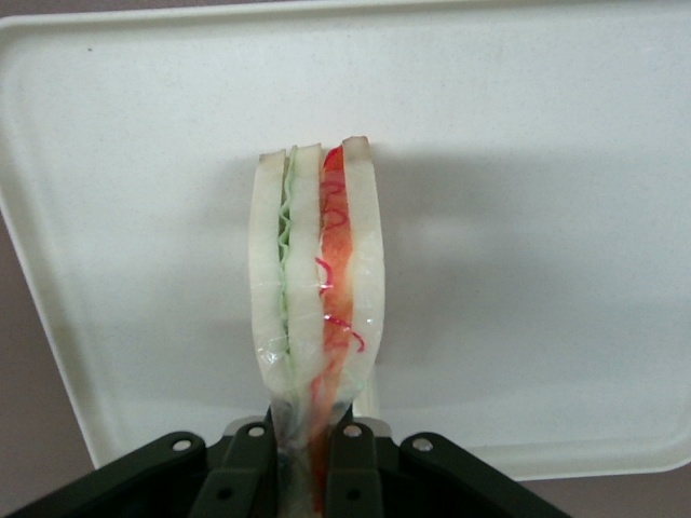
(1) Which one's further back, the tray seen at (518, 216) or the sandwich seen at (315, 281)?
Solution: the tray
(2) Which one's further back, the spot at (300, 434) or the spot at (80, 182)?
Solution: the spot at (80, 182)
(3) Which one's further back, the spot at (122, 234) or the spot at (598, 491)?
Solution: the spot at (598, 491)
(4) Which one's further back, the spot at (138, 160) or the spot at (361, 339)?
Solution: the spot at (138, 160)
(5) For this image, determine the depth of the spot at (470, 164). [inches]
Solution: around 7.9 inches
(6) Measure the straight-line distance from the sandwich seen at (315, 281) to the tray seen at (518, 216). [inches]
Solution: around 4.9 inches
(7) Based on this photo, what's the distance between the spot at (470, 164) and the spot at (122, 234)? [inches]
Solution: around 6.9 inches
